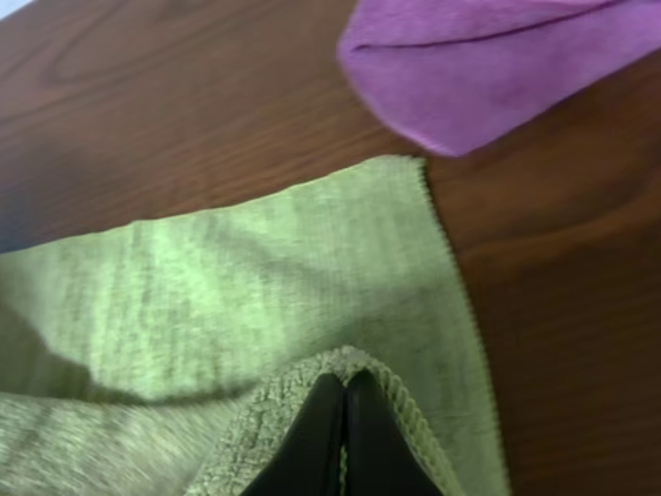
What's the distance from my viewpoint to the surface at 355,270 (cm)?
About 17.8 cm.
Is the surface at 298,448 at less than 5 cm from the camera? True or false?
False
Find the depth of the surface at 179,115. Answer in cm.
Roughly 25.3 cm from the viewpoint.
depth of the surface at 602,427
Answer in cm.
It's roughly 13.0 cm from the lens.
